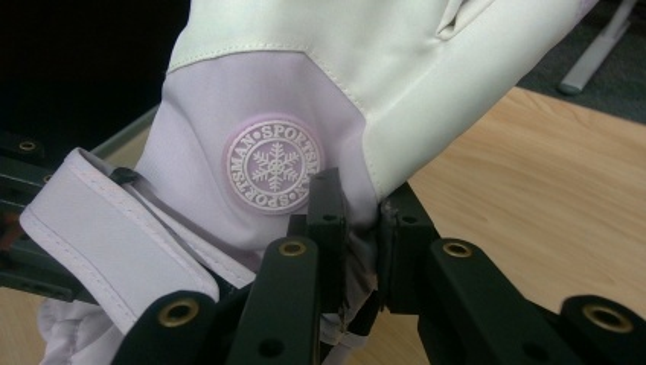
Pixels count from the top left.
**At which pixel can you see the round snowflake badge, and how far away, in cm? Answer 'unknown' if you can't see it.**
(273, 166), 10 cm

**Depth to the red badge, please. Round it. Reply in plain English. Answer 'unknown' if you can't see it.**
unknown

